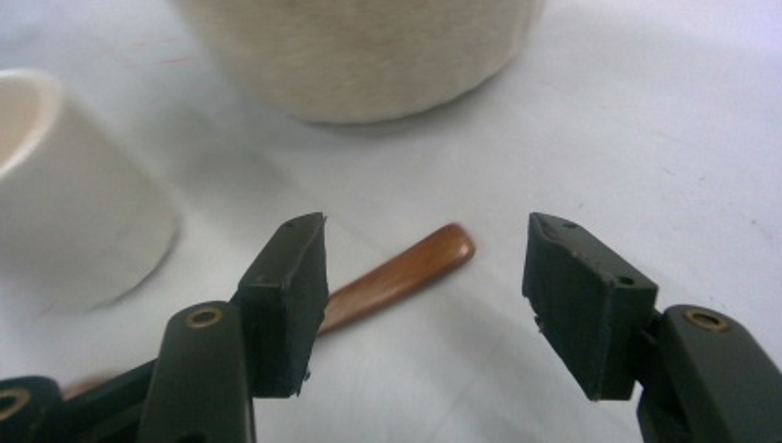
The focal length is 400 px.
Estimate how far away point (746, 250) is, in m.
0.134
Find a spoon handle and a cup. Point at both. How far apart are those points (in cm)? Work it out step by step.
Spoon handle: pixel (406, 268), depth ≈ 14.4 cm
Cup: pixel (74, 229), depth ≈ 12.9 cm
Difference across the image ≈ 10.9 cm
Depth difference = 14.4 - 12.9 = 1.5 cm
Total distance = sqrt(difference across the image^2 + depth difference^2) = sqrt(10.9^2 + 1.5^2) = 11.0 cm
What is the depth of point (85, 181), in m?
0.127
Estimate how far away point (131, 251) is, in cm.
15.0
